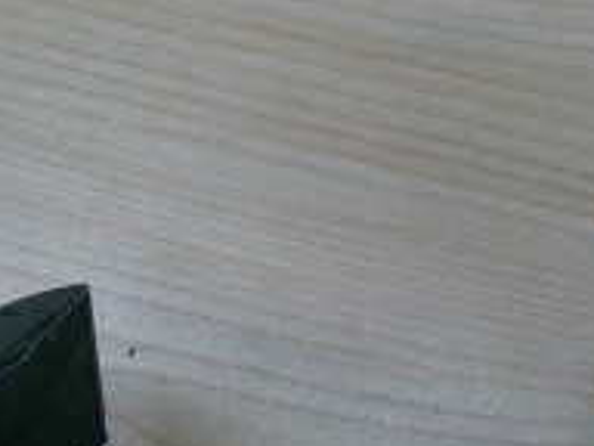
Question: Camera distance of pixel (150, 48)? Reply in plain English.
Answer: 144 millimeters from the camera.

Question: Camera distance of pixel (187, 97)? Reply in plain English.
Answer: 137 millimeters from the camera.

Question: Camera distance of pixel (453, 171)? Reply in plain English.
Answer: 124 millimeters from the camera.

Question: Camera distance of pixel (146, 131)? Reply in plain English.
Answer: 134 millimeters from the camera.

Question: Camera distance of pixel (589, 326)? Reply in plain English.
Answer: 107 millimeters from the camera.

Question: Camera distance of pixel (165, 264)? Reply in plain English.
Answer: 120 millimeters from the camera.

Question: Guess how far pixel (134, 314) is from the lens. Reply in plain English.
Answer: Around 116 millimeters.

